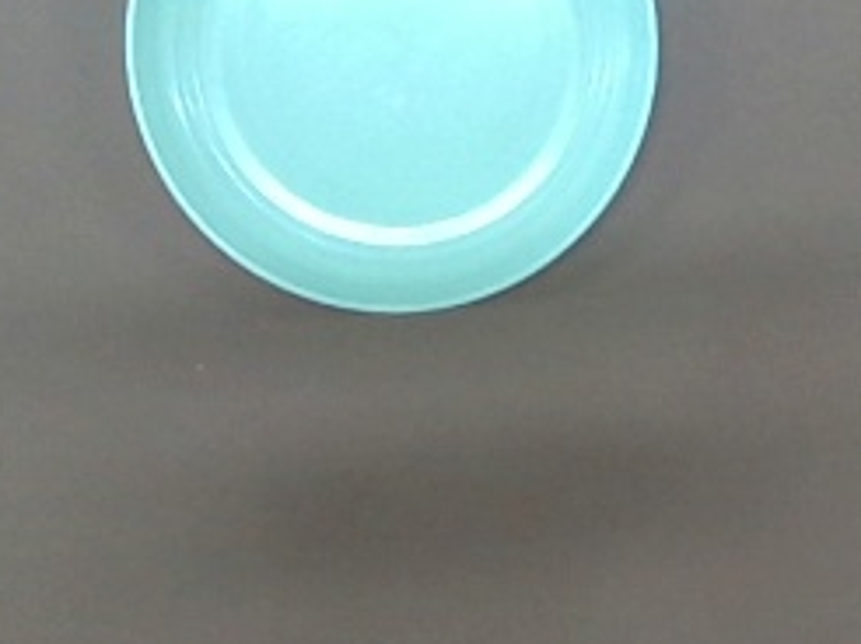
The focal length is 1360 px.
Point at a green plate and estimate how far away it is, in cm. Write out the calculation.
Location: (390, 36)
Endpoints: (127, 45), (656, 45)
Size in the image = 656 - 127 = 529 px
Real size ≈ 19.7 cm
Depth = focal length * real size / size in the image = 1360 * 19.7 / 529 = 50.6 cm
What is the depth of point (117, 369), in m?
0.551
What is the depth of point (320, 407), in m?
0.555
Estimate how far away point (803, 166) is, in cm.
53.9
